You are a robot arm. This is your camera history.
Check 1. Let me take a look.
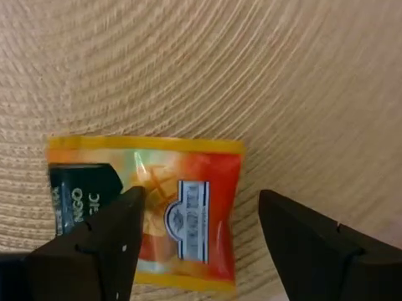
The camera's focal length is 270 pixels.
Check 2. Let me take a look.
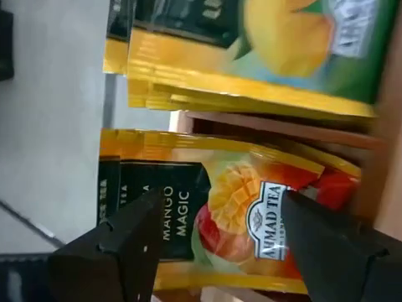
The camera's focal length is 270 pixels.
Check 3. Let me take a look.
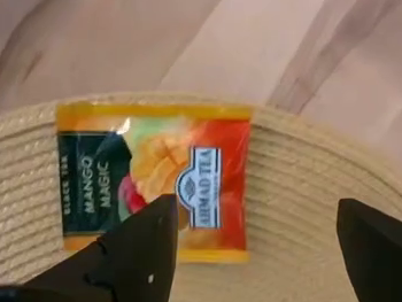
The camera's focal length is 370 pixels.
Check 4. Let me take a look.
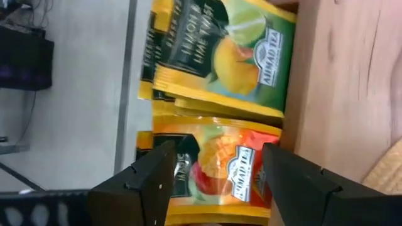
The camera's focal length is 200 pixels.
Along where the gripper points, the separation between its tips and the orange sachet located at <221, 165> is 0.5 inches.
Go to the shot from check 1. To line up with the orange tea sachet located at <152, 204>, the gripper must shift left.
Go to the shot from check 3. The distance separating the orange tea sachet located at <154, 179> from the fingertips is 2.4 inches.
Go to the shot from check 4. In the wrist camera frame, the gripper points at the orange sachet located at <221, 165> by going down.
